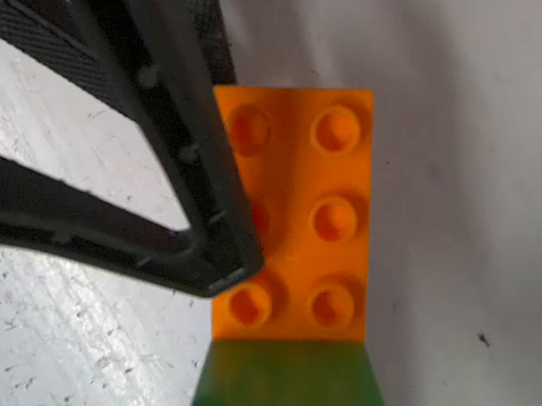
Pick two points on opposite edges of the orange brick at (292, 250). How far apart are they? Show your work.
True size ~ 4.3 cm
Endpoints: (291, 339), (294, 88)
Size in the image = sqrt((294 - 291)**2 + (339 - 88)**2) = 251 px
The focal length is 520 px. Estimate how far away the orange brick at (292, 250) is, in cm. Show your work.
Distance = focal length * true size / size in the image = 520 * 4.3 / 251 = 8.9 cm
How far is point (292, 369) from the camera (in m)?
0.089
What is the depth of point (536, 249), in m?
0.149
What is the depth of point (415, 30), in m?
0.141
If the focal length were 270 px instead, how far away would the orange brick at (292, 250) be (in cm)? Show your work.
Distance = focal length * true size / size in the image = 270 * 4.3 / 251 = 4.6 cm
